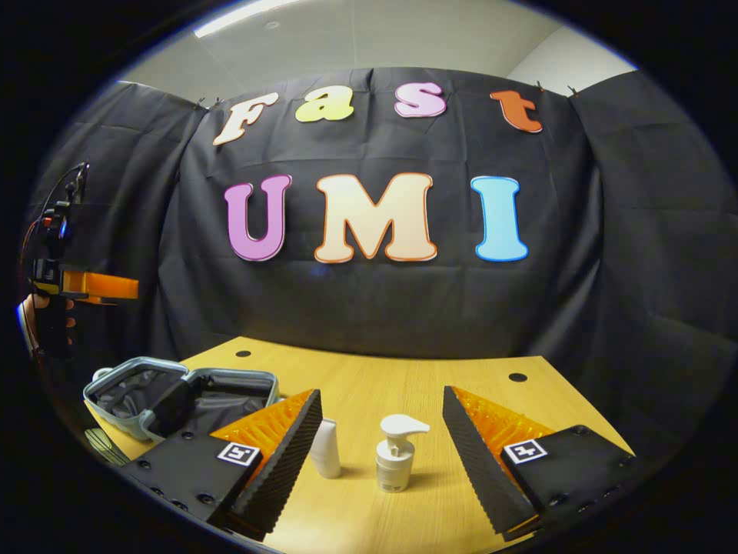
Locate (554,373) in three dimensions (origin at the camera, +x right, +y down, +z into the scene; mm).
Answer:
(555, 328, 522)

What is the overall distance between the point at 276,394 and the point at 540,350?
2.716 feet

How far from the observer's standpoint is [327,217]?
2.447ft

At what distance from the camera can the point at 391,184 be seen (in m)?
0.717

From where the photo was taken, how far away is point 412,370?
0.662m

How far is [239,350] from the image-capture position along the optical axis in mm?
742

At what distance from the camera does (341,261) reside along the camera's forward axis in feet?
2.442

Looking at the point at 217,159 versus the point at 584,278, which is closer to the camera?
the point at 584,278

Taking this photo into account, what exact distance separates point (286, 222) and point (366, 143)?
0.415 m

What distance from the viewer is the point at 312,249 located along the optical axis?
758 mm

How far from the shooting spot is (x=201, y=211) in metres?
0.795

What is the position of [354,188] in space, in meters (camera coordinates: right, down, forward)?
(-0.051, -0.321, 0.733)

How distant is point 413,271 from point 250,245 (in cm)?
56.0

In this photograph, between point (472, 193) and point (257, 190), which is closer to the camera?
point (472, 193)

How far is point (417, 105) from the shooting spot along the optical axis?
70.0 cm

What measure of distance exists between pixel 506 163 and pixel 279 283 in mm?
899

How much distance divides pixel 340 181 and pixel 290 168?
21.1 cm

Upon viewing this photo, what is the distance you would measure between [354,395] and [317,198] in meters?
0.671

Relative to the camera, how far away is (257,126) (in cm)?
76.8

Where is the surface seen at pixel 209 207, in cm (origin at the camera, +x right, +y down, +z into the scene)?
(-64.3, -31.9, 79.0)
